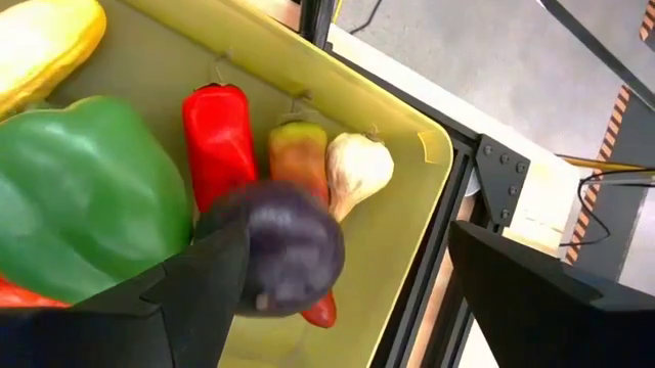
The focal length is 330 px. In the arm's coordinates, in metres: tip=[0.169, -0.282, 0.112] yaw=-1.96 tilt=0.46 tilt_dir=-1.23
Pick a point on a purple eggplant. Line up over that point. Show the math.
Purple eggplant: pixel (282, 250)
Where the gripper would land: (320, 219)
Gap right in the picture ≈ -0.017 m
Gap up in the picture ≈ -0.012 m
Picture right, in the arm's axes = (cos(yaw), sin(yaw)) = (cos(-1.96), sin(-1.96)) = (-0.379, -0.925)
Picture up, in the arm's axes = (-sin(yaw), cos(yaw)) = (0.925, -0.379)
Move = gap right × picture right + gap up × picture up = -0.017 × (-0.379, -0.925) + (-0.012) × (0.925, -0.379) = (-0.005, 0.020) m
New position = tip + move = (0.169, -0.282) + (-0.005, 0.020) = (0.164, -0.262) m
Length of the move = √((-0.005)² + 0.020²) = 0.021 m
Lined up to begin with (within 0.02 m)? 0.021 ≥ 0.02, so no
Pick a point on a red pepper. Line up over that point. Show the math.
Red pepper: pixel (218, 132)
Where the gripper would land: (320, 219)
Gap right in the picture ≈ -0.039 m
Gap up in the picture ≈ 0.039 m
Picture right, in the arm's axes = (cos(yaw), sin(yaw)) = (cos(-1.96), sin(-1.96)) = (-0.379, -0.925)
Picture up, in the arm's axes = (-sin(yaw), cos(yaw)) = (0.925, -0.379)
Move = gap right × picture right + gap up × picture up = -0.039 × (-0.379, -0.925) + 0.039 × (0.925, -0.379) = (0.051, 0.021) m
New position = tip + move = (0.169, -0.282) + (0.051, 0.021) = (0.220, -0.261) m
Length of the move = √(0.051² + 0.021²) = 0.055 m
Lined up to begin with (within 0.02 m)? 0.055 ≥ 0.02, so no
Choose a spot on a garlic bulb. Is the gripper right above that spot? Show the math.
Garlic bulb: pixel (358, 169)
Where the gripper would land: (320, 219)
Gap right in the picture ≈ 0.041 m
Gap up in the picture ≈ 0.020 m
Picture right, in the arm's axes = (cos(yaw), sin(yaw)) = (cos(-1.96), sin(-1.96)) = (-0.379, -0.925)
Picture up, in the arm's axes = (-sin(yaw), cos(yaw)) = (0.925, -0.379)
Move = gap right × picture right + gap up × picture up = 0.041 × (-0.379, -0.925) + 0.020 × (0.925, -0.379) = (0.003, -0.046) m
New position = tip + move = (0.169, -0.282) + (0.003, -0.046) = (0.172, -0.328) m
Length of the move = √(0.003² + (-0.046)²) = 0.046 m
Lined up (within 0.02 m)? 0.046 ≥ 0.02, so no
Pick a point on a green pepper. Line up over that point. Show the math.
Green pepper: pixel (82, 193)
Where the gripper would land: (320, 219)
Gap right in the picture ≈ -0.089 m
Gap up in the picture ≈ 0.013 m
Picture right, in the arm's axes = (cos(yaw), sin(yaw)) = (cos(-1.96), sin(-1.96)) = (-0.379, -0.925)
Picture up, in the arm's axes = (-sin(yaw), cos(yaw)) = (0.925, -0.379)
Move = gap right × picture right + gap up × picture up = -0.089 × (-0.379, -0.925) + 0.013 × (0.925, -0.379) = (0.046, 0.077) m
New position = tip + move = (0.169, -0.282) + (0.046, 0.077) = (0.215, -0.205) m
Length of the move = √(0.046² + 0.077²) = 0.090 m
Lined up to begin with (within 0.02 m)? 0.090 ≥ 0.02, so no
